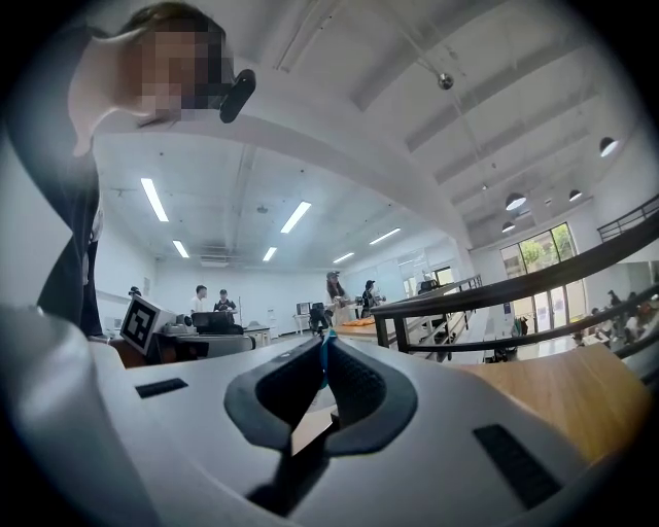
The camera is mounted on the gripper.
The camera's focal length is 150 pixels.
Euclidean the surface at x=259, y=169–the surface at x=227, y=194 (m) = 0.95
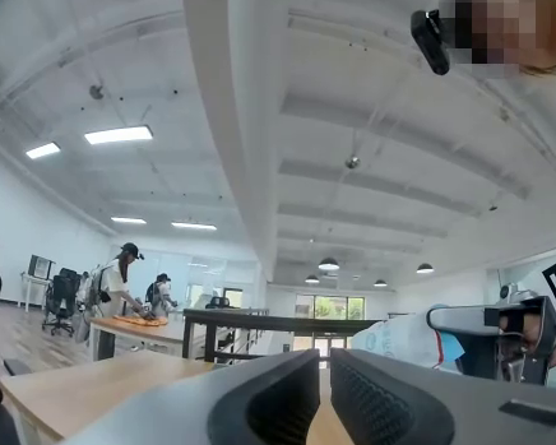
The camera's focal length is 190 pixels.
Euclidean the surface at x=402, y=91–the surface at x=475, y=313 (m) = 2.95
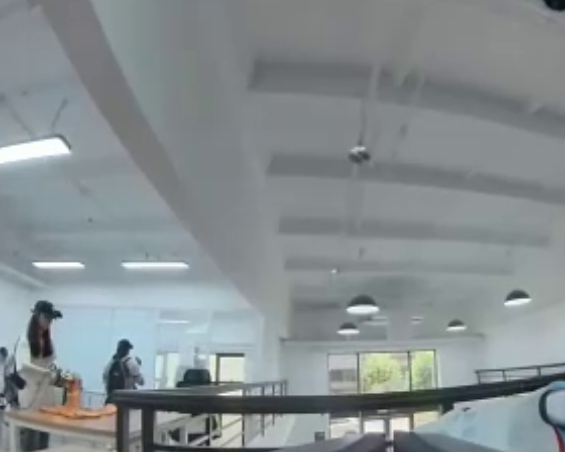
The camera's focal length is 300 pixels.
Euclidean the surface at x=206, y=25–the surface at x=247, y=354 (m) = 5.26
